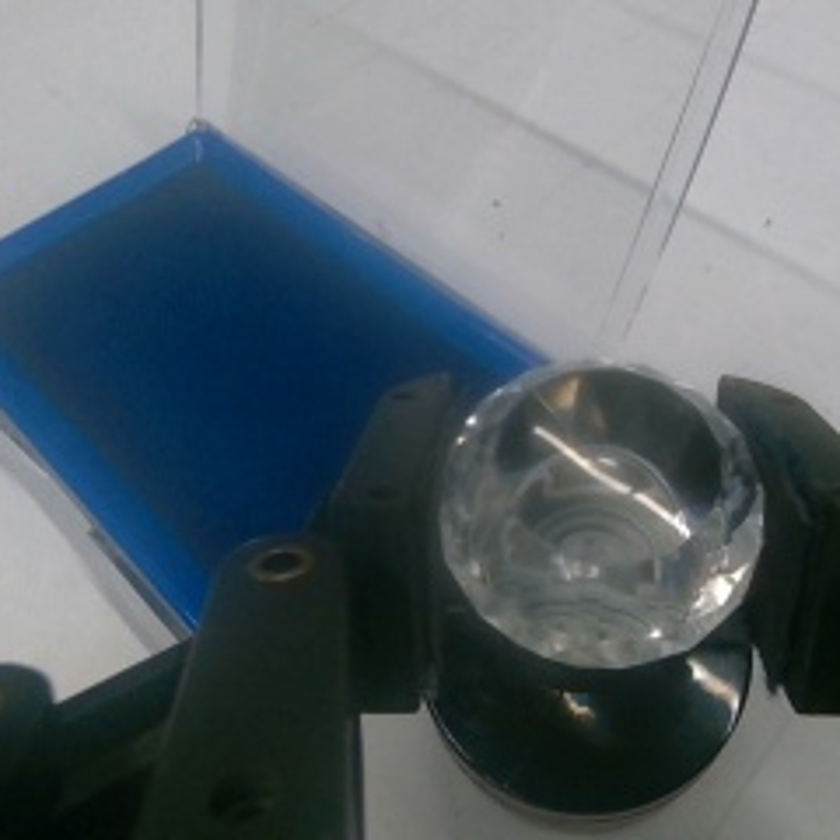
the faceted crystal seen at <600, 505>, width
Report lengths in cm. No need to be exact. 4 cm
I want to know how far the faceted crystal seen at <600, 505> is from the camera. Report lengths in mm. 83 mm
